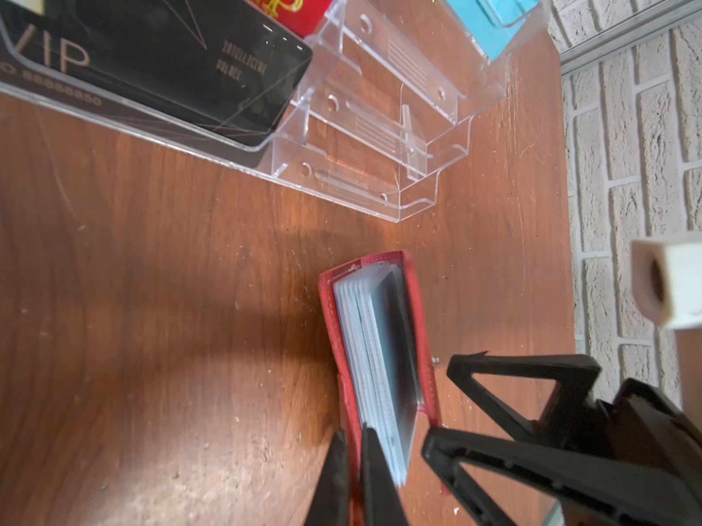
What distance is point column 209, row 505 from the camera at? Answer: 12.0 cm
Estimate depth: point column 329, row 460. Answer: 7.5 cm
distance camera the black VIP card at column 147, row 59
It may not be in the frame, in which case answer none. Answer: 9.8 cm
